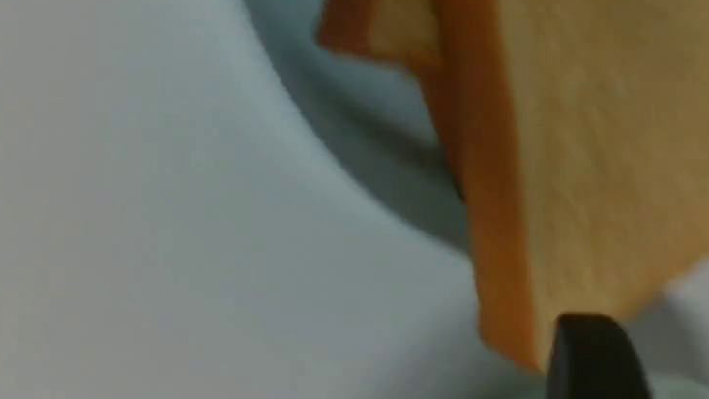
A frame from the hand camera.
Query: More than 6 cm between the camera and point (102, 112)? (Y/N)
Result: Y.
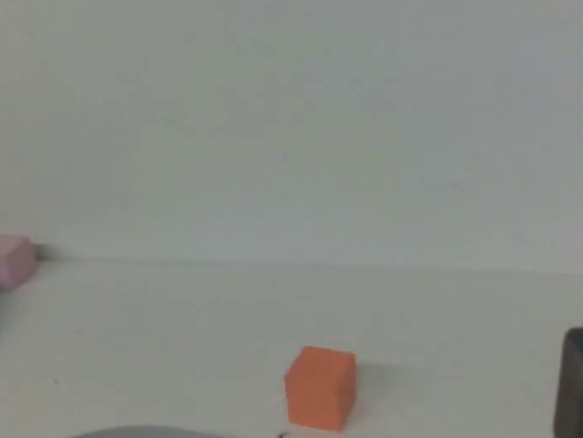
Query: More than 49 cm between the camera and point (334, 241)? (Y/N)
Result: Y.
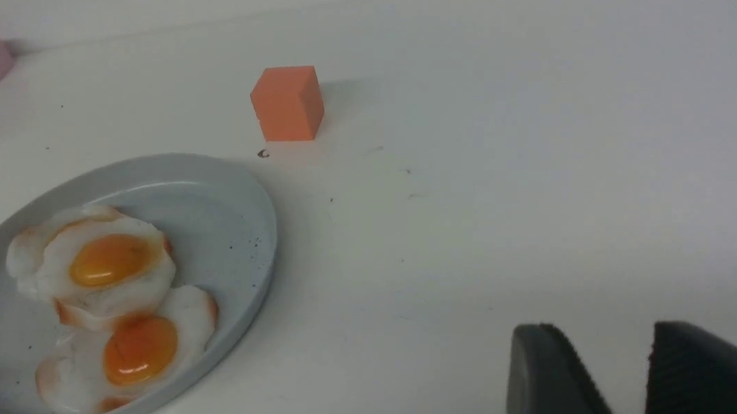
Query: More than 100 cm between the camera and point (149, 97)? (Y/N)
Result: N.
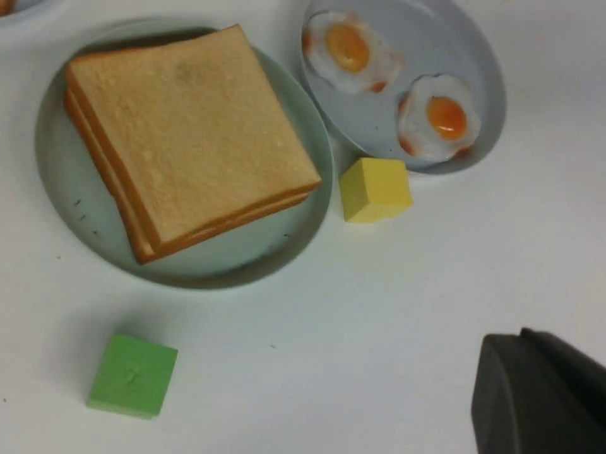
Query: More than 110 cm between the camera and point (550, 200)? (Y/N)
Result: N.
